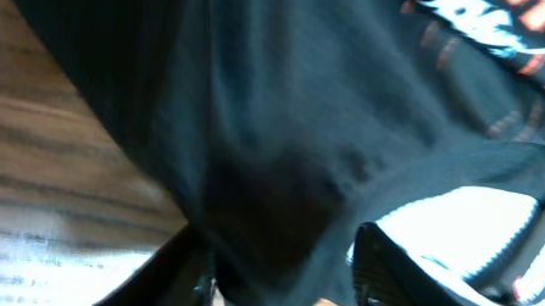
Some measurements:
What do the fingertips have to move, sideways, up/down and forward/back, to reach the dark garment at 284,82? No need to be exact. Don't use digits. Right zero centimetres / up three centimetres / forward one centimetre.
